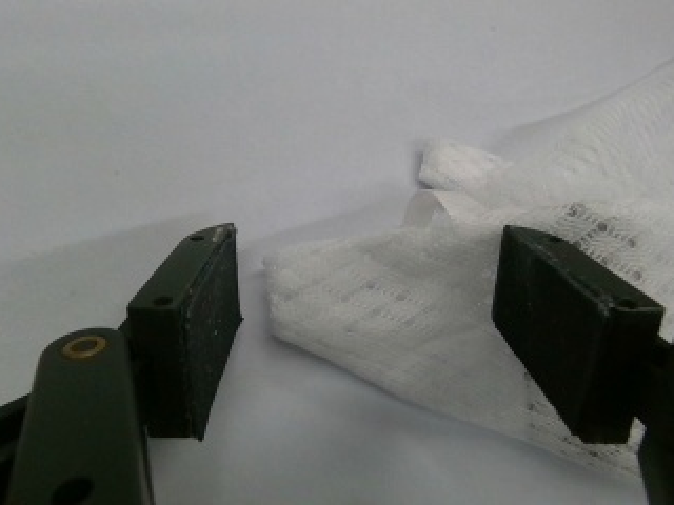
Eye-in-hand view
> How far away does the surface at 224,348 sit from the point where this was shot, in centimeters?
About 8.6 cm
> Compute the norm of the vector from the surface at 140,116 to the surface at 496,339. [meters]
About 0.109 m
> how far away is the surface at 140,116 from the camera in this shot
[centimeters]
About 12.4 cm
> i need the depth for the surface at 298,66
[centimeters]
About 14.7 cm
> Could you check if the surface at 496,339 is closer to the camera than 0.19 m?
Yes
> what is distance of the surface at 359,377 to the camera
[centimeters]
About 12.0 cm
